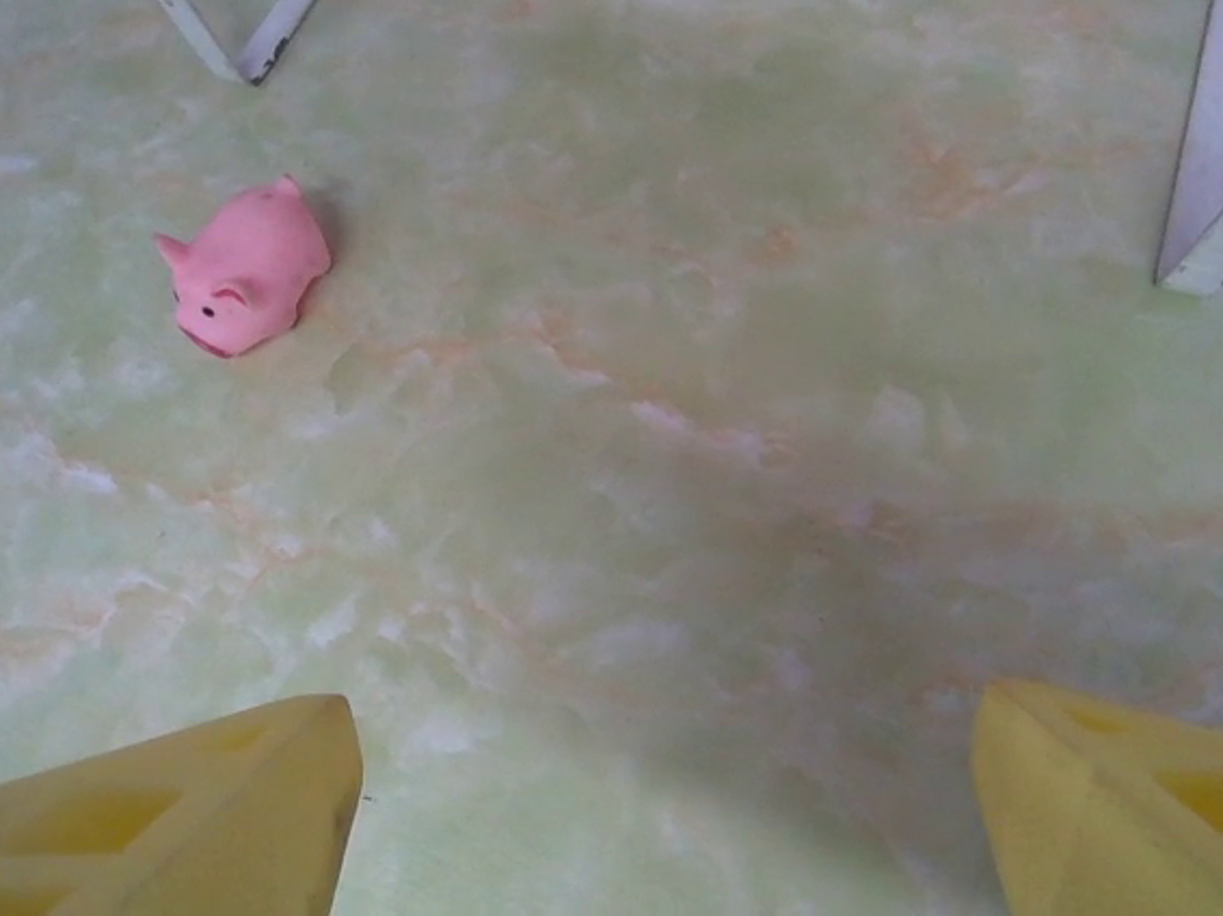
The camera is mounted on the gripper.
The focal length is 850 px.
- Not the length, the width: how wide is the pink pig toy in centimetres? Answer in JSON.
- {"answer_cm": 4.0}
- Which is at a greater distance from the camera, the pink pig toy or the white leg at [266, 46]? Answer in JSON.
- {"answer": "white leg"}
